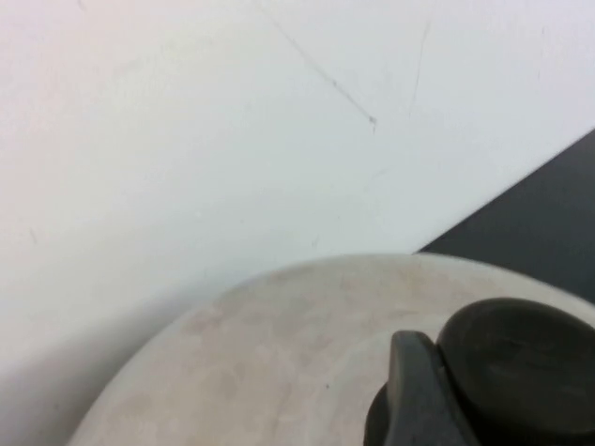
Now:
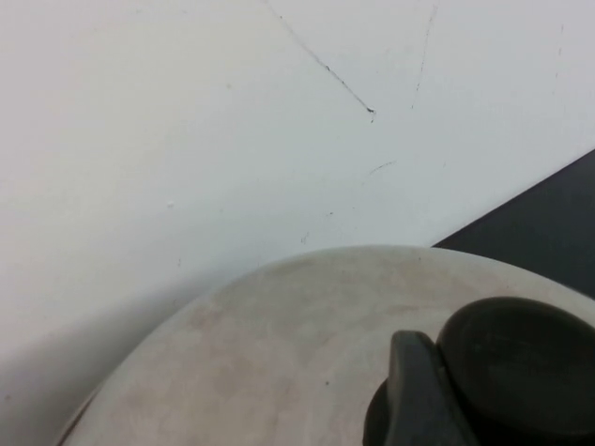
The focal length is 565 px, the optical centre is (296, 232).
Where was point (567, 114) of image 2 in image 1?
[548, 113]
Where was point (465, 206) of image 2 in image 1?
[457, 204]
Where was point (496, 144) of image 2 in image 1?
[485, 145]
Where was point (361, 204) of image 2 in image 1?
[364, 207]
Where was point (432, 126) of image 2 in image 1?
[427, 132]
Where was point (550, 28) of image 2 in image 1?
[532, 35]
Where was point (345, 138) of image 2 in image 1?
[350, 148]
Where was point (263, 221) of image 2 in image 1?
[277, 228]
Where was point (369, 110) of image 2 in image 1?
[370, 120]
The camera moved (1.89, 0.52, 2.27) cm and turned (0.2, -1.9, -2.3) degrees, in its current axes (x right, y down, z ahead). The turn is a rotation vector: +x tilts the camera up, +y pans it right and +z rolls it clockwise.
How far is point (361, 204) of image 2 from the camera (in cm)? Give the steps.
In image 1: (364, 207)
Lens distortion: small
Without the rotation = (364, 207) rotated by (-0.2, 1.9, 2.3) degrees = (384, 212)
Shift in x = 384 - 361 = 23 px
Pixels from centre = 384 - 296 = 88 px
Depth = (focal length × move right - pixels from centre × move ahead) / shift = (565 × 1.89 - 88 × 2.27) / 23 = (1067.85 - 199.76) / 23 = 868.09 / 23 = 37.7 cm
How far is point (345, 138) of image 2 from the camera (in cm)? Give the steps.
In image 1: (350, 148)
Lens distortion: small
Without the rotation = (350, 148) rotated by (-0.2, 1.9, 2.3) degrees = (372, 152)
Shift in x = 372 - 345 = 27 px
Pixels from centre = 372 - 296 = 76 px
Depth = (focal length × move right - pixels from centre × move ahead) / shift = (565 × 1.89 - 76 × 2.27) / 27 = (1067.85 - 172.52) / 27 = 895.33 / 27 = 33.2 cm
